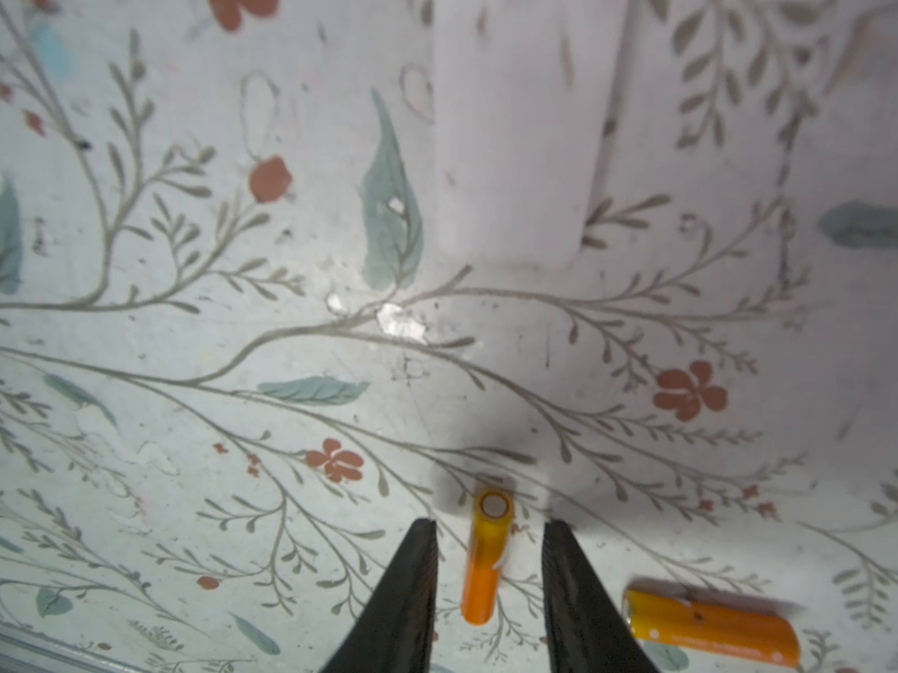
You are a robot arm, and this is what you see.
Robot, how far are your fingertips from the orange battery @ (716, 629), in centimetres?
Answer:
6.5cm
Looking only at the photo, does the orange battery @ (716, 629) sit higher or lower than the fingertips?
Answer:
lower
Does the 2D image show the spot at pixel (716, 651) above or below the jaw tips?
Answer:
below
